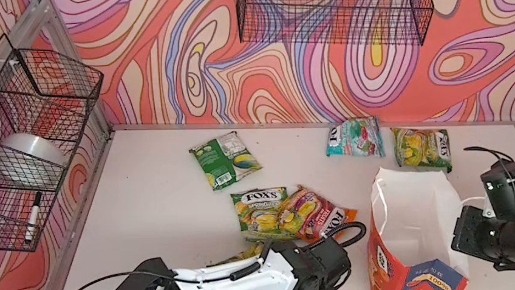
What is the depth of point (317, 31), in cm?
108.5
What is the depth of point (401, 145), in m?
1.152
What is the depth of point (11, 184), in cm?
75.8
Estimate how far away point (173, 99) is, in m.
1.214
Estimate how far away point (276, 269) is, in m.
0.596
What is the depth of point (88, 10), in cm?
100.6
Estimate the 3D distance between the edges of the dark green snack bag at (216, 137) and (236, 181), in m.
0.139
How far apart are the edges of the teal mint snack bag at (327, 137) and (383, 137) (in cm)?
15.4
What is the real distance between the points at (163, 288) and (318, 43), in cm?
77.5
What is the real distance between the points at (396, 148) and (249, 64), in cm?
43.5
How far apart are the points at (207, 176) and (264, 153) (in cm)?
16.3
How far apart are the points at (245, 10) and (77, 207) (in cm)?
64.1
